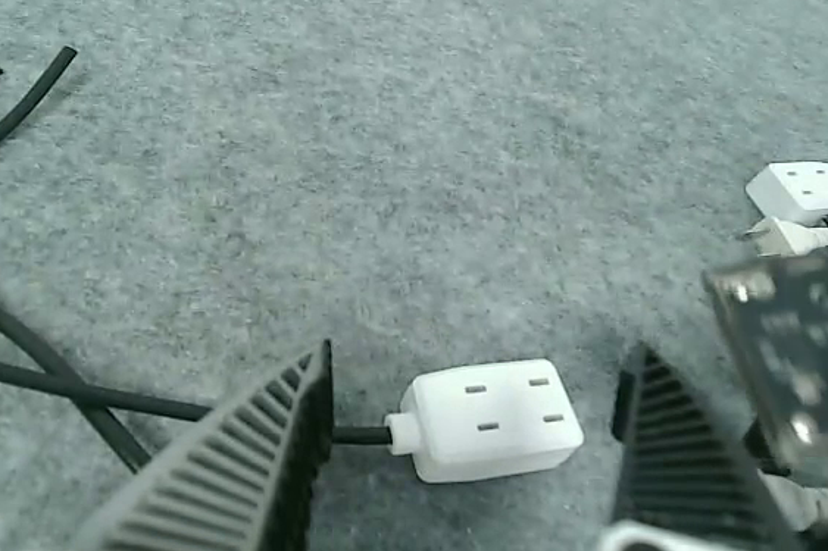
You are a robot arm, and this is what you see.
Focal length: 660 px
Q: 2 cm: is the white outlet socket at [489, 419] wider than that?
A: Yes.
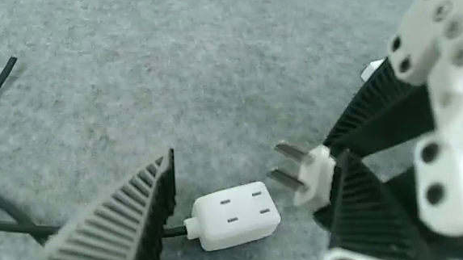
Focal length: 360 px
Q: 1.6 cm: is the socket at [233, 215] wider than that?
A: Yes.
